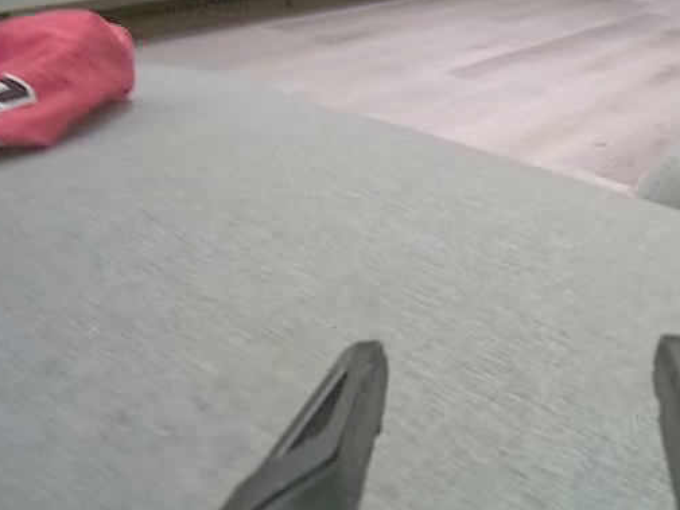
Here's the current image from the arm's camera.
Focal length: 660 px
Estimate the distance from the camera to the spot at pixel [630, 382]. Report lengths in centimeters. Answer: 16.6
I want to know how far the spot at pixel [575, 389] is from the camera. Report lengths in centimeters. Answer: 16.6
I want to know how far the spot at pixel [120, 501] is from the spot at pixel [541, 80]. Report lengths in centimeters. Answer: 173.8
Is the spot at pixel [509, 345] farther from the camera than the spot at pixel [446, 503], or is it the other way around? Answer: spot at pixel [509, 345]
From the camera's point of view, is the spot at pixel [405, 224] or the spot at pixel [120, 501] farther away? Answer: spot at pixel [405, 224]
